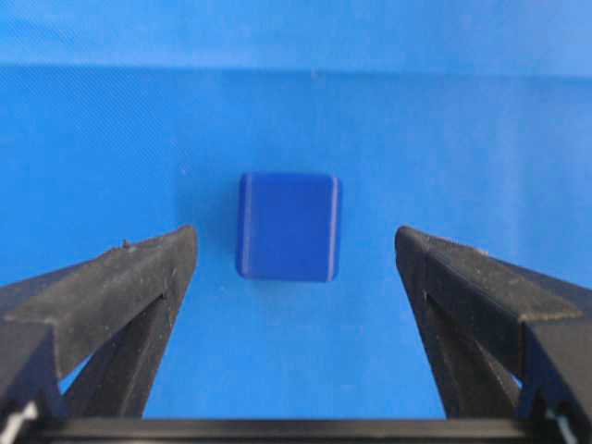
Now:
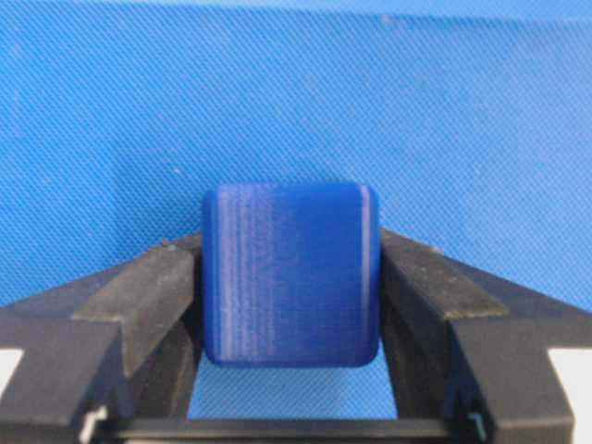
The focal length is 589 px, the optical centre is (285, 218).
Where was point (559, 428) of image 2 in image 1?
on the gripper
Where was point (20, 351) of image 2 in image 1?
moved
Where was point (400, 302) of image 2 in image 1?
on the gripper
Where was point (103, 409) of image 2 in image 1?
on the gripper
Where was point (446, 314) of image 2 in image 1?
on the gripper
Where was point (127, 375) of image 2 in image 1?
on the gripper
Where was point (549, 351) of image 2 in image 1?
moved
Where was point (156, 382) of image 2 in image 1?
on the gripper
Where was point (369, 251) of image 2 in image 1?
moved
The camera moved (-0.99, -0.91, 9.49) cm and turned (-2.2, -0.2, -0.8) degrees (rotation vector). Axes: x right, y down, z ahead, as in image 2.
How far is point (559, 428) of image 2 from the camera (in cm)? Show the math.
Match in image 1: it moves with the camera, so can't triangulate
Estimated depth ≈ 7.4 cm
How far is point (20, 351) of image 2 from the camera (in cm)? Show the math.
Match in image 1: it moved, so can't triangulate
Estimated depth ≈ 8.8 cm
